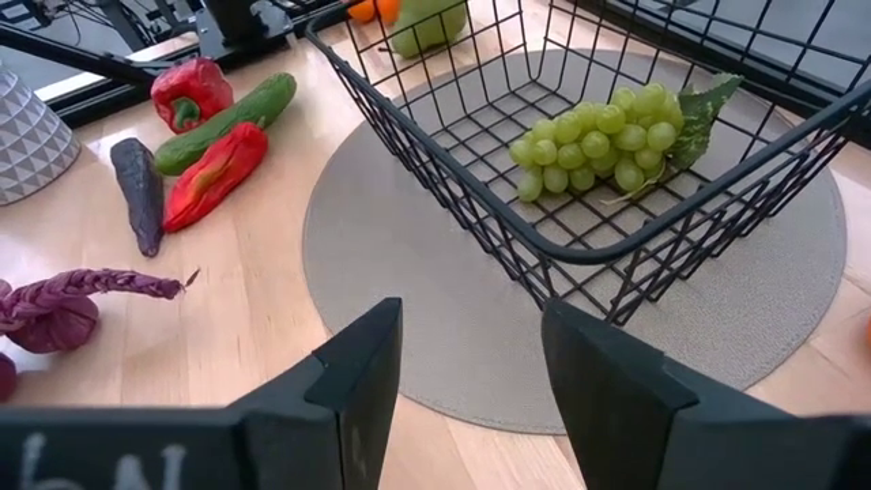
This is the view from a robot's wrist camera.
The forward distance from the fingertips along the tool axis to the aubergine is 0.30 meters.
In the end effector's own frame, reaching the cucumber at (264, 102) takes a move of 0.19 meters to the left, 0.04 meters up and 0.37 meters forward.
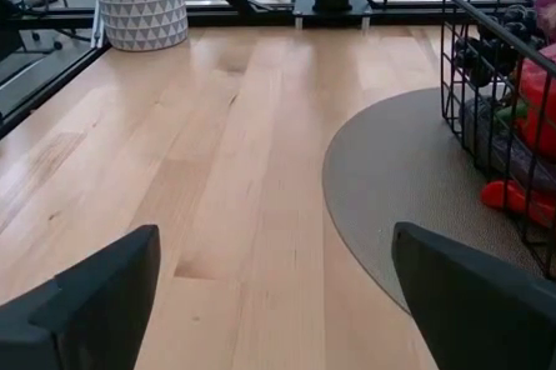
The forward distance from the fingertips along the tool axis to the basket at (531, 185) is 0.13 meters.
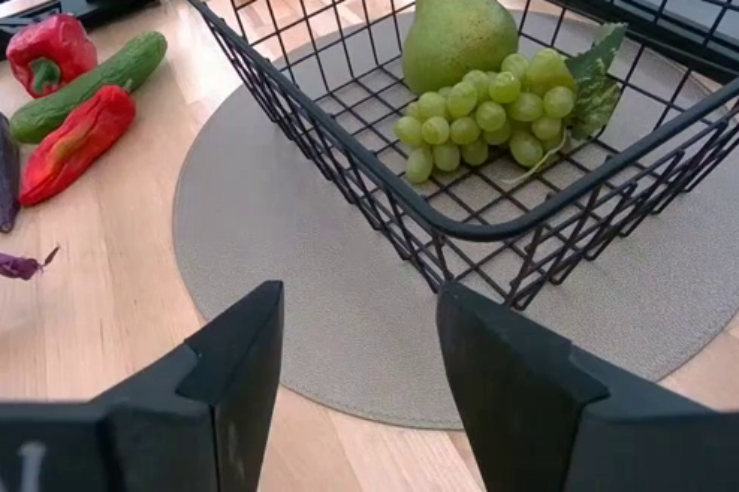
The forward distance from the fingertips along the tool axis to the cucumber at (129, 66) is 0.37 meters.
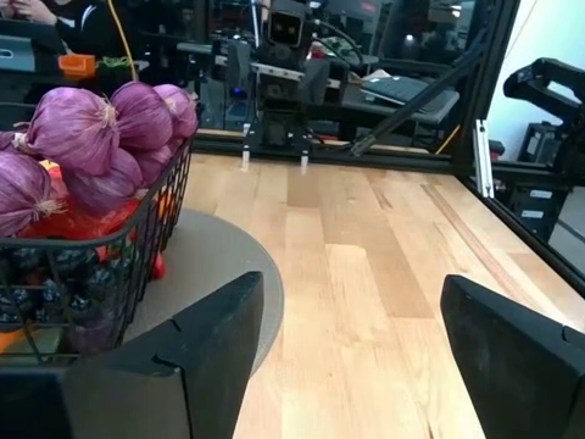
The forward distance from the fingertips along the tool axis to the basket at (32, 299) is 0.12 meters.
